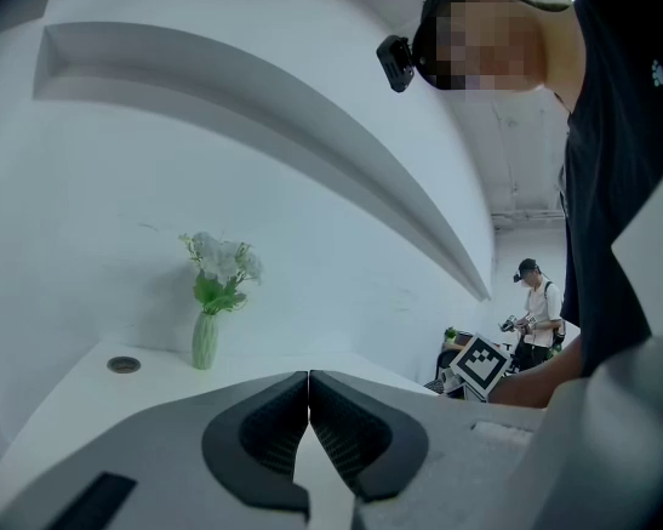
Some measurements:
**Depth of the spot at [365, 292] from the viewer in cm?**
75.7

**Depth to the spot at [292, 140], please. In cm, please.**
53.9

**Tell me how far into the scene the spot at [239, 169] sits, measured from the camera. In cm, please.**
43.7

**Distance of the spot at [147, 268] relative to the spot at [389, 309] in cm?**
94.2

